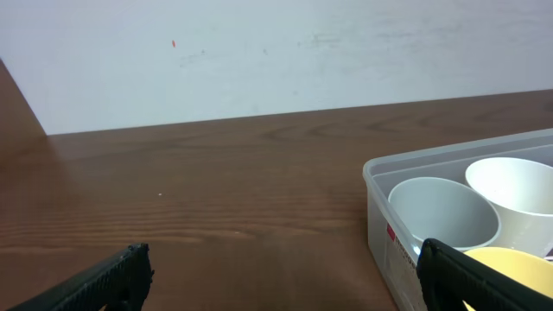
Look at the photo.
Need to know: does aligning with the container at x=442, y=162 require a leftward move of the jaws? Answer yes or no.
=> No.
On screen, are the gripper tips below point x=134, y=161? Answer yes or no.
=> Yes.
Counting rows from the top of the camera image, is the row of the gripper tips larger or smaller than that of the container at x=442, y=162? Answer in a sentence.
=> The row number is larger for the gripper tips.
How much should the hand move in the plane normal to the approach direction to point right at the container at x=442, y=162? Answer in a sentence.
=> The gripper should go 6.3 in to the right and 2.1 in down.
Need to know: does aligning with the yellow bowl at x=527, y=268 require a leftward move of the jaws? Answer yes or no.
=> No.
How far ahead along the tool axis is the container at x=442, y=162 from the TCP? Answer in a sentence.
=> To be level with the container at x=442, y=162, the gripper must still advance 6.7 in.
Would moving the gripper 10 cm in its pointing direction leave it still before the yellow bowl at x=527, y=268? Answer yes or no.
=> No.
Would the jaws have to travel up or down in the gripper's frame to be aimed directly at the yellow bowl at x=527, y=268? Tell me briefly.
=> Move down.
